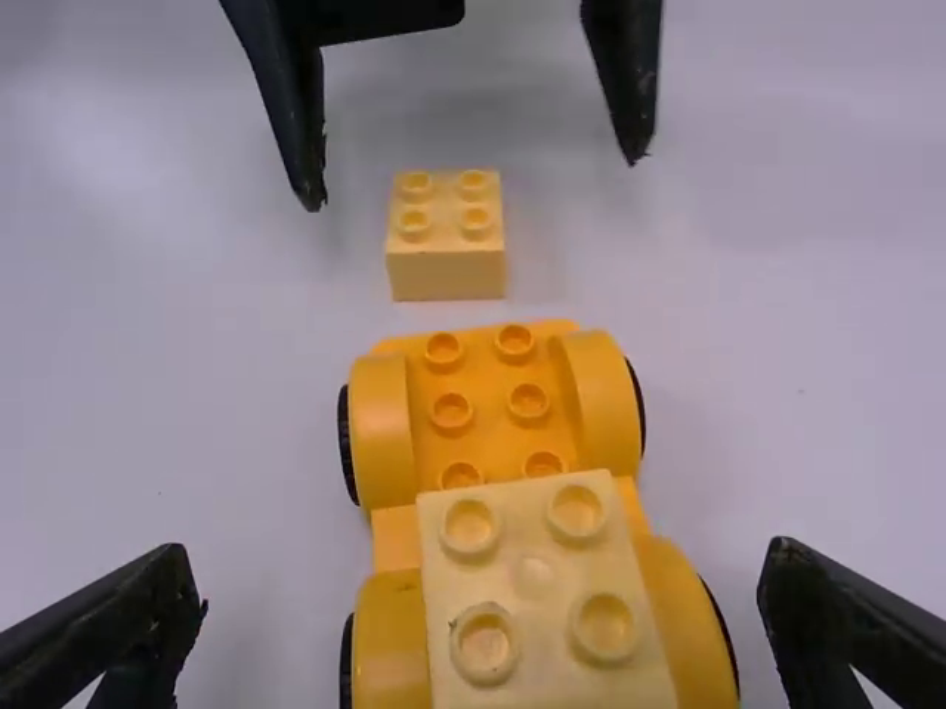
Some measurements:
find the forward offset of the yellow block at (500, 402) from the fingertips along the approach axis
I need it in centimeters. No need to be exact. 4 centimeters.
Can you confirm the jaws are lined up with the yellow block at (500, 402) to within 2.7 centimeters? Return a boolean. True
